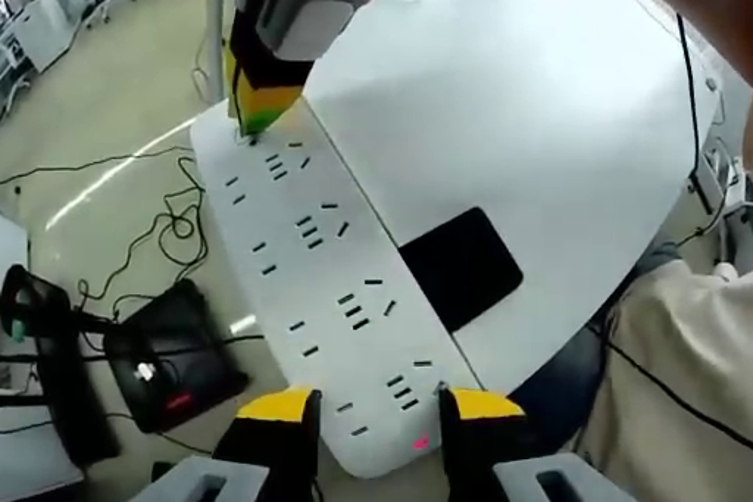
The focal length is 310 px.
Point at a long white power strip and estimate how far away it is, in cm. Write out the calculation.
Location: (309, 262)
Opposite edges: (259, 318), (390, 238)
Apparent size = √((390 - 259)² + (318 - 238)²) = 153 px
True size ≈ 7.0 cm
Distance = focal length × true size / apparent size = 310 × 7.0 / 153 = 14.2 cm
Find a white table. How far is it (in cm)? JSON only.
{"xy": [544, 86], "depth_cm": 21.2}
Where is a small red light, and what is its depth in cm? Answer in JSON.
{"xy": [416, 443], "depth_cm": 11.6}
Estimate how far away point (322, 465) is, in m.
0.740
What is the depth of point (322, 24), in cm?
8.5
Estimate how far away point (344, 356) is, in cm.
12.7
